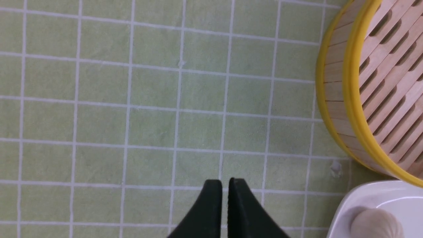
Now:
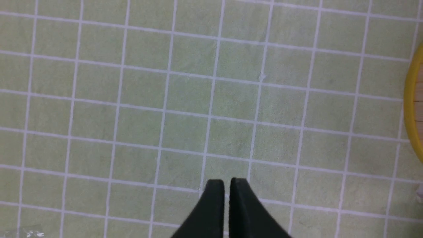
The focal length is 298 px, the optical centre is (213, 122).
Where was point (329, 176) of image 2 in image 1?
[251, 158]
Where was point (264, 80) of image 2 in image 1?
[184, 67]
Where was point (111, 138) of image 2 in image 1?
[17, 136]
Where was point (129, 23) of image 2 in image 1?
[29, 7]
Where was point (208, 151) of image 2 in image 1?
[129, 143]
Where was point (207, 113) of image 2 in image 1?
[125, 102]
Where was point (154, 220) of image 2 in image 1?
[74, 220]
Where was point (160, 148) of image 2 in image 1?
[74, 143]
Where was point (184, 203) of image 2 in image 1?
[106, 199]
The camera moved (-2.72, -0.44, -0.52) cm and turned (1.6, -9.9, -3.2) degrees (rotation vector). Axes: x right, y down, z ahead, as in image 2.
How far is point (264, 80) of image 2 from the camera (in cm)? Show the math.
In image 1: (184, 67)
Lens distortion: small
Corrected for the turn = (184, 67) rotated by (-1.6, 9.9, 3.2) degrees = (238, 76)
Parallax in x = 238 − 264 = -26 px
Pixels from centre = 238 − 213 = 25 px
Depth = (focal length × move right − pixels from centre × move ahead) ÷ parallax = (298 × (-2.72) − 25 × (-0.52)) ÷ (-26) = (-810.56 − (-13)) ÷ (-26) = -797.56 ÷ (-26) = 30.7 cm
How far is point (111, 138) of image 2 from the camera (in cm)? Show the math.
In image 1: (17, 136)
Lens distortion: small
Corrected for the turn = (17, 136) rotated by (-1.6, 9.9, 3.2) degrees = (83, 134)
Parallax in x = 83 − 111 = -28 px
Pixels from centre = 83 − 213 = -130 px
Depth = (focal length × move right − pixels from centre × move ahead) ÷ parallax = (298 × (-2.72) − (-130) × (-0.52)) ÷ (-28) = (-810.56 − 67.6) ÷ (-28) = -878.16 ÷ (-28) = 31.4 cm
